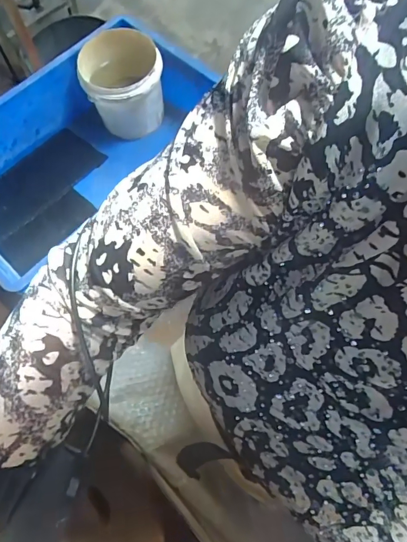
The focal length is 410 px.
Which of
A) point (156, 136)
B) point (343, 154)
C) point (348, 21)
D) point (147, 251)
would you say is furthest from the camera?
point (156, 136)

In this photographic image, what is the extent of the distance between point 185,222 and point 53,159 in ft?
2.566

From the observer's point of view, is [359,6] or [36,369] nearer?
[359,6]

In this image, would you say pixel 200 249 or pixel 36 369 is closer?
pixel 200 249

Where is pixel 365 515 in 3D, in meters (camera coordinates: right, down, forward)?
(0.094, 0.142, 0.241)

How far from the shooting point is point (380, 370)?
21.5 centimetres

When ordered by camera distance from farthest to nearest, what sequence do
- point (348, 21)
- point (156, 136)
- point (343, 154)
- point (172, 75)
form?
1. point (156, 136)
2. point (172, 75)
3. point (343, 154)
4. point (348, 21)

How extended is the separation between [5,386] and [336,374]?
0.202 metres

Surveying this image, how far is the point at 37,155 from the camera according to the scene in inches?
35.35

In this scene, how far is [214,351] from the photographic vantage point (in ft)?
0.902

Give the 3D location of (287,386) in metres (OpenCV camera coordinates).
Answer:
(0.051, 0.069, 0.249)

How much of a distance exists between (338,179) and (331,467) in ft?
0.558

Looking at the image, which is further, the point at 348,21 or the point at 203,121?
the point at 203,121

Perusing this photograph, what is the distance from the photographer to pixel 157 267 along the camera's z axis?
9.40 inches

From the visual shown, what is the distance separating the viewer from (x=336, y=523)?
251mm

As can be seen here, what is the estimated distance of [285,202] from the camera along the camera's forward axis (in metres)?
0.211

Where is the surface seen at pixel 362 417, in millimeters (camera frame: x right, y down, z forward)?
(88, 82, 231)

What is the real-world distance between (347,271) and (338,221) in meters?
0.025

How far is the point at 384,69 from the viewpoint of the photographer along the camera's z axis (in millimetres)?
164

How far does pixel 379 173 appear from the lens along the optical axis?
18.2 centimetres

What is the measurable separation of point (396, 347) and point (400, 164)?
9.1cm

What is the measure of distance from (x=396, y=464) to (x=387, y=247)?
12.5 cm

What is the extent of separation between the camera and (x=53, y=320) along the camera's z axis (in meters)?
0.265
